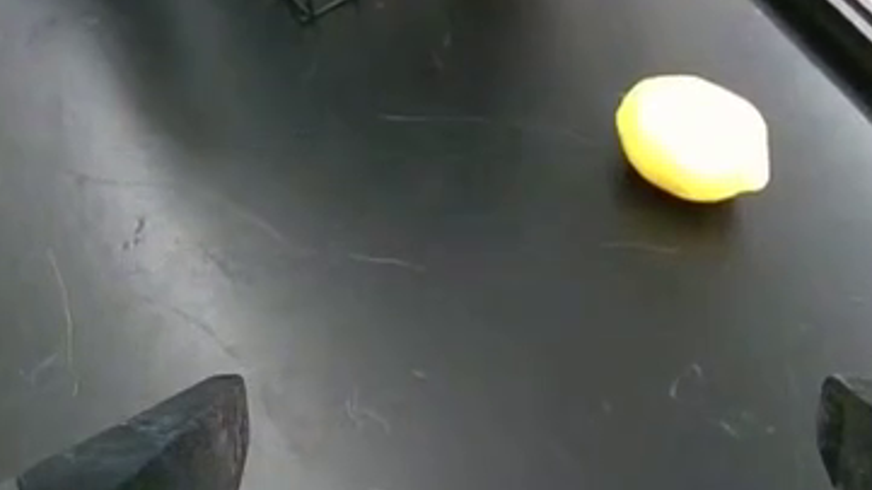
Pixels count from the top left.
The true width of the lemon located at (x=689, y=129) is 2.4 in.
